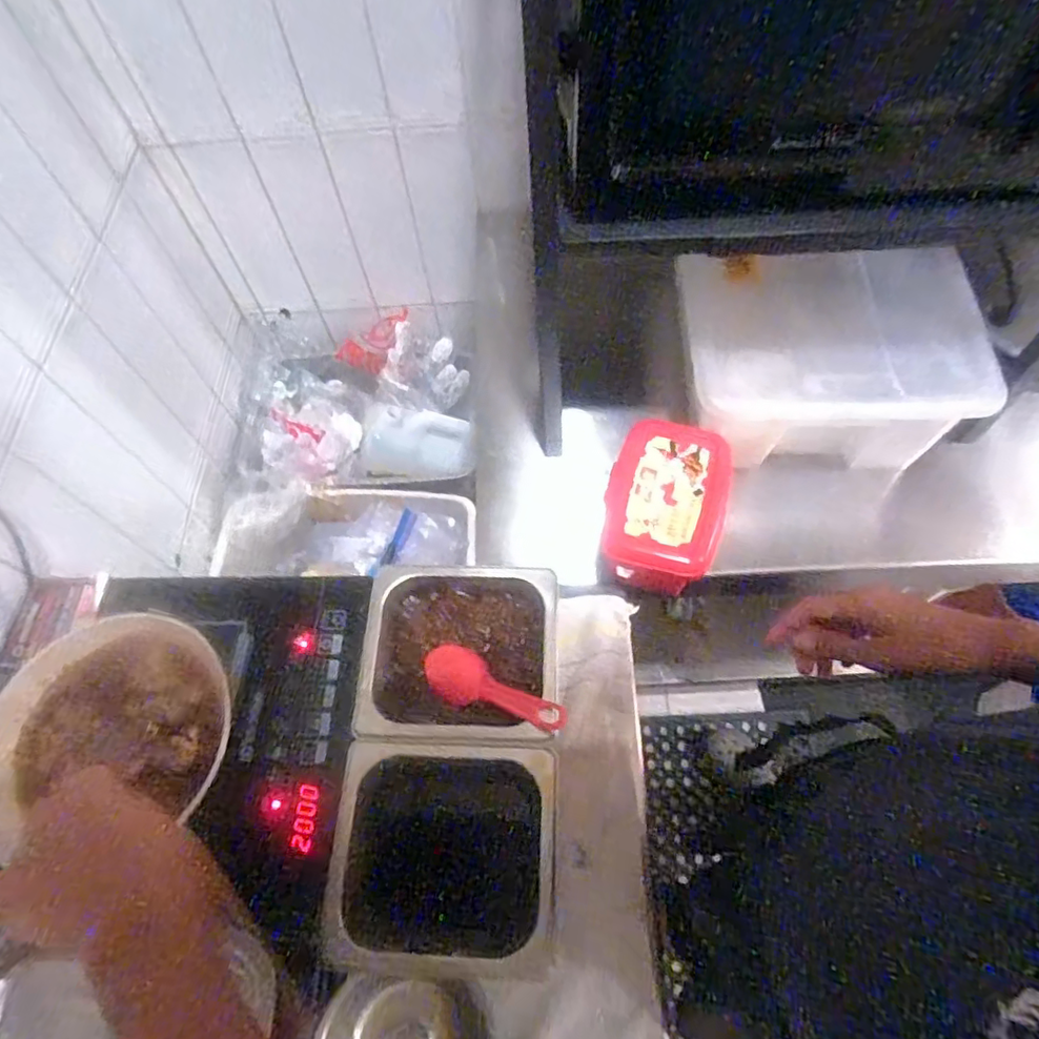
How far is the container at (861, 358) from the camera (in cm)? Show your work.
Endpoints: (687, 362), (999, 362)
Physical span ≈ 33.0 cm
Apparent span = 999 - 687 = 312 px
Focal length ≈ 640 px
Distance = focal length × physical span / apparent span = 640 × 33.0 / 312 = 67.7 cm
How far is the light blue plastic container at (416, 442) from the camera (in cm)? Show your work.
Endpoints: (362, 439), (473, 450)
Physical span ≈ 19.5 cm
Apparent span = √((473 - 362)² + (450 - 439)²) = 112 px
Distance = focal length × physical span / apparent span = 640 × 19.5 / 112 = 111.4 cm
